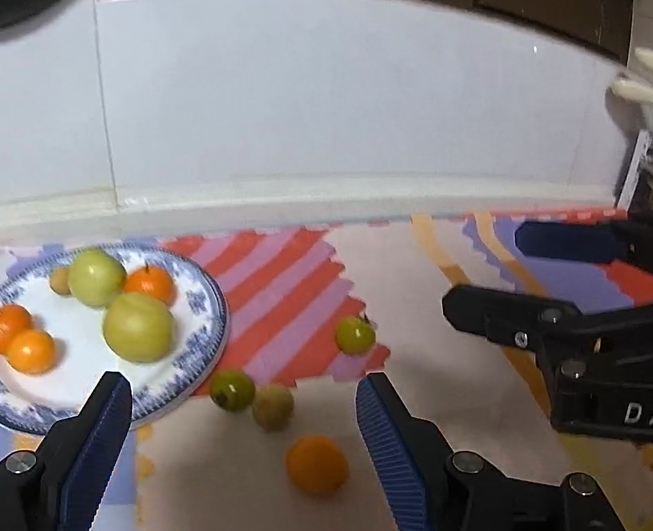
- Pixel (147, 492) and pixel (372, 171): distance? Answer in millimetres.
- Close to 365 millimetres.
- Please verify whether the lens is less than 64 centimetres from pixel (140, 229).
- yes
